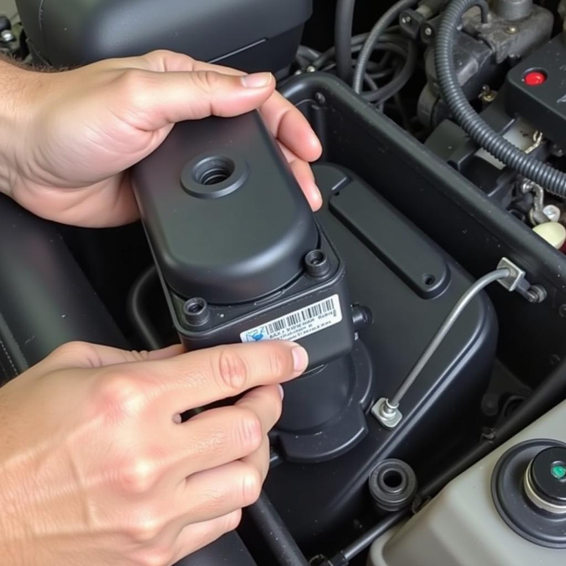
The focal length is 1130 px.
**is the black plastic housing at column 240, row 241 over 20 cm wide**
no

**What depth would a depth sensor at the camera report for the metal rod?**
72.3 cm

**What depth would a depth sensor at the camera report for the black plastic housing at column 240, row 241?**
63.5 cm

